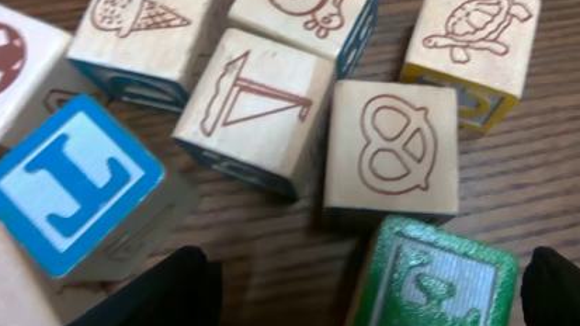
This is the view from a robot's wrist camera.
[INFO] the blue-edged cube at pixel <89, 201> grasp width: 1.6 in
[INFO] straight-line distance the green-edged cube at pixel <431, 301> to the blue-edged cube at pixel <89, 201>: 2.9 in
